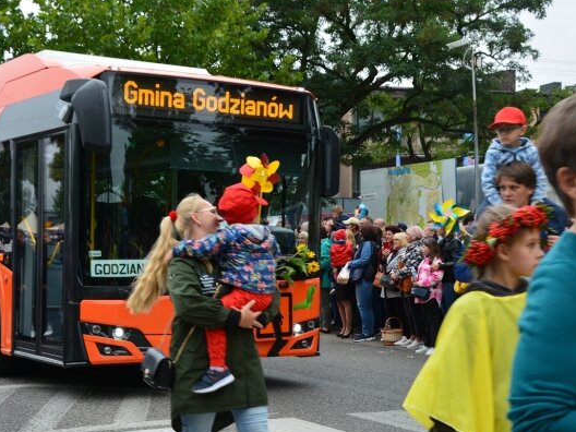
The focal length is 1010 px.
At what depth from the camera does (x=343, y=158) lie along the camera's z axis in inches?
1375

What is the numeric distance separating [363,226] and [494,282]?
12.9m

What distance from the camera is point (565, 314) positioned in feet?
6.18

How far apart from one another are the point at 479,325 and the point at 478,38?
32224mm

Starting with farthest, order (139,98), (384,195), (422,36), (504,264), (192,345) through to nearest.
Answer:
(422,36) > (384,195) > (139,98) > (192,345) > (504,264)

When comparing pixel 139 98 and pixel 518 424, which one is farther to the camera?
pixel 139 98

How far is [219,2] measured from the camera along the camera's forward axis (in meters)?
27.7

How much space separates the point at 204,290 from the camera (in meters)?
4.93

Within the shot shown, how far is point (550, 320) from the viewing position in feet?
6.23

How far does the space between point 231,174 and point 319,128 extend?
49.2 inches

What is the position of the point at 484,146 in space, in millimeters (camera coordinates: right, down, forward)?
(6956, -2447, 35689)

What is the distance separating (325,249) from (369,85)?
16794mm

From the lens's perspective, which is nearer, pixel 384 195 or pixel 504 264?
pixel 504 264

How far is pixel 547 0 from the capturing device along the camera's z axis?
3443 cm

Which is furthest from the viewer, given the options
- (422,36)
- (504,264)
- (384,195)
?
(422,36)

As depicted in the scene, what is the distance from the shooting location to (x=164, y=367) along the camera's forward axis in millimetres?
4720

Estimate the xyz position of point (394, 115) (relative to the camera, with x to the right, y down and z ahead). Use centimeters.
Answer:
(380, -361, 3618)

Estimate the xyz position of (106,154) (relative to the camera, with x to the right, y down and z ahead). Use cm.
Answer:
(-169, -57, 942)

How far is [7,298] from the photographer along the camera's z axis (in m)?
10.8

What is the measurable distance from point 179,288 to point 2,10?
80.7ft

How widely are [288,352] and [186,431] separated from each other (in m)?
5.37

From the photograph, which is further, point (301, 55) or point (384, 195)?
point (301, 55)

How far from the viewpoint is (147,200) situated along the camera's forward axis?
30.9 ft
